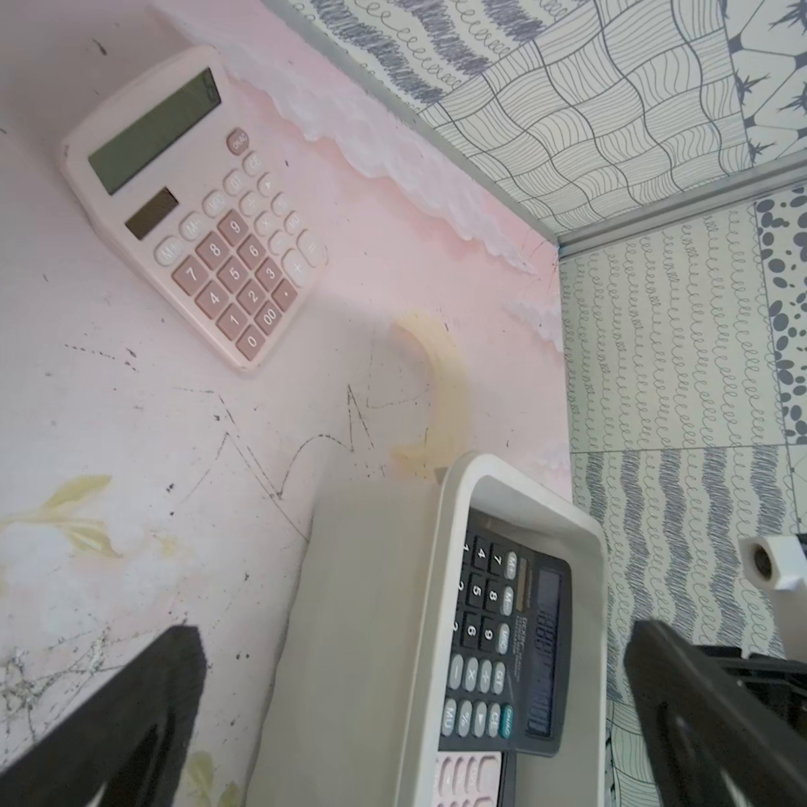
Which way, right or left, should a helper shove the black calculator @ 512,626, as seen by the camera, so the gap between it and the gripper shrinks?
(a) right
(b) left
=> b
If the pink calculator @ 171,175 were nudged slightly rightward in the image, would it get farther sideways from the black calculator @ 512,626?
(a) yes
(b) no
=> b
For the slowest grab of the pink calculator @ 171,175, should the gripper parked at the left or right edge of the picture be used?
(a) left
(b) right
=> b
